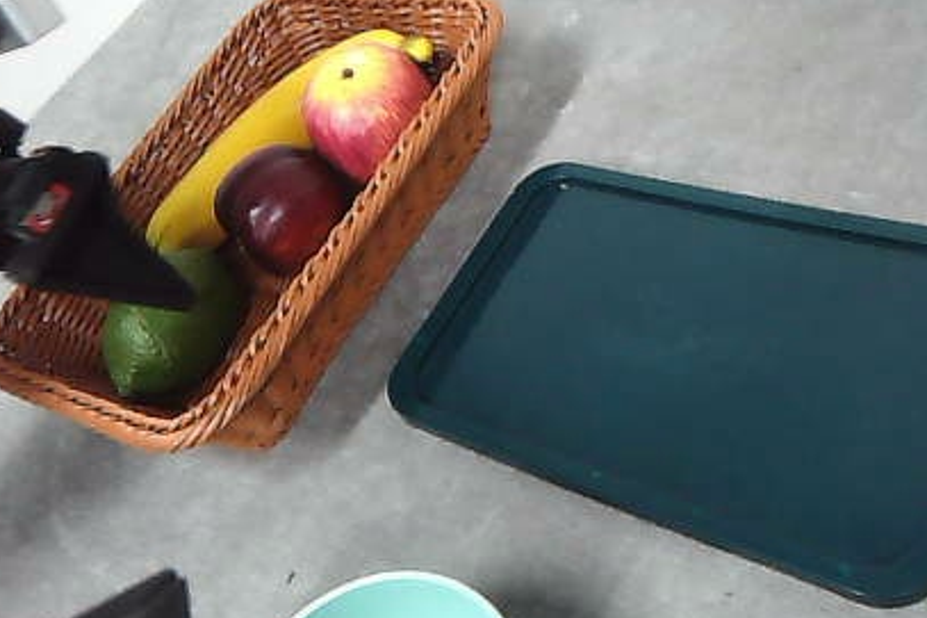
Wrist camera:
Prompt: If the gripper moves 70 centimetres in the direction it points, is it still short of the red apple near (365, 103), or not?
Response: No.

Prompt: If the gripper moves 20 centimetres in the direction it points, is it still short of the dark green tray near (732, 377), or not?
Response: Yes.

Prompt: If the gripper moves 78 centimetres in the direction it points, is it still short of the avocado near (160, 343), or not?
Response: No.

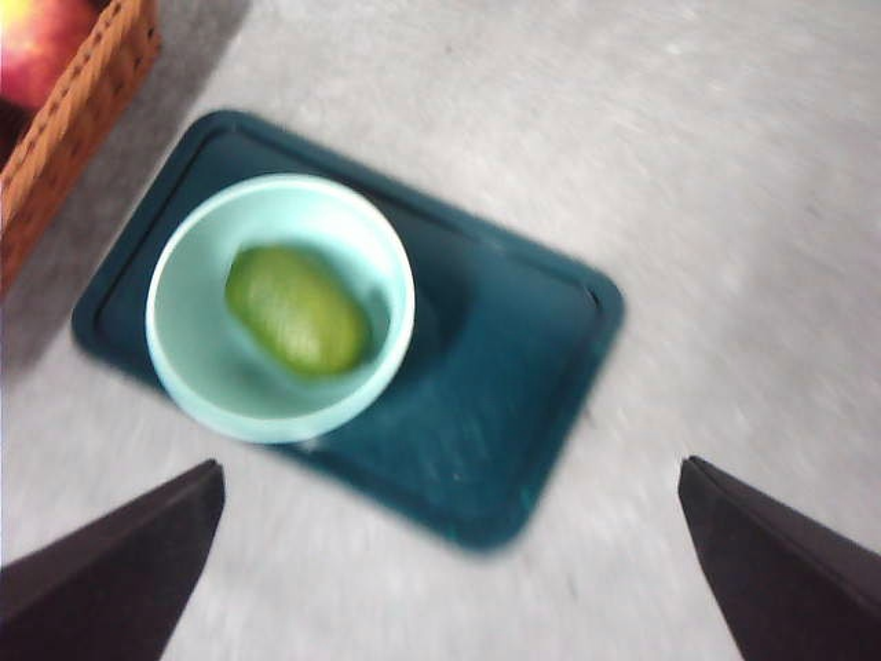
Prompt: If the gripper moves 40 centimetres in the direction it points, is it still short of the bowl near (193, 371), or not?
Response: No.

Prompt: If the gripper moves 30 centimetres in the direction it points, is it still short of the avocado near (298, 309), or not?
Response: No.

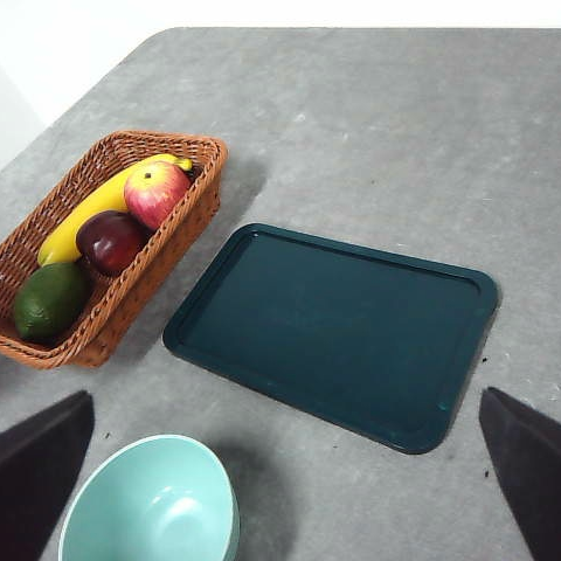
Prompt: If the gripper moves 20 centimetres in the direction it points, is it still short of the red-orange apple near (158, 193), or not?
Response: Yes.

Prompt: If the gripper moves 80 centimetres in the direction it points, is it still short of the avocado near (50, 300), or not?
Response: No.

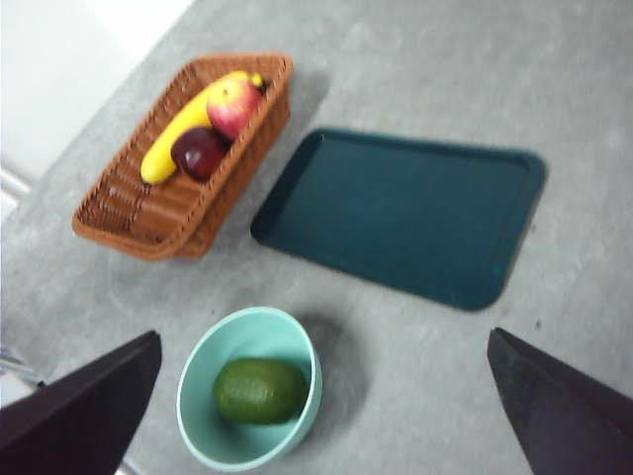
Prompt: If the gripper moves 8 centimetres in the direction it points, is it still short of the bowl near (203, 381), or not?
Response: Yes.

